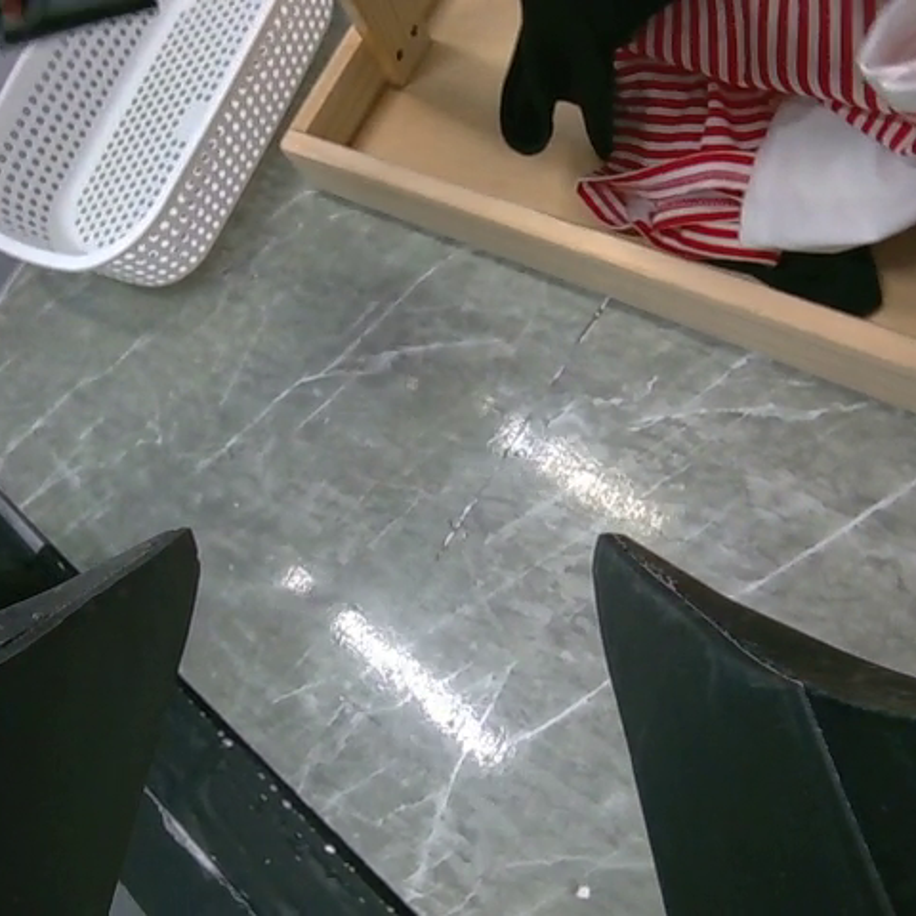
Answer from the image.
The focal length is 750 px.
(1) How far is the black cloth seen at <569, 39> from the end effector fingertips? [m]
Solution: 0.310
(2) How far should I advance the hand so its fingertips are level with the striped cloth seen at <710, 67>? [m]
Solution: 0.332
(3) How far should the hand move laterally to line up with the striped cloth seen at <710, 67>? [m] Use signs: + is right.
Solution: 0.159
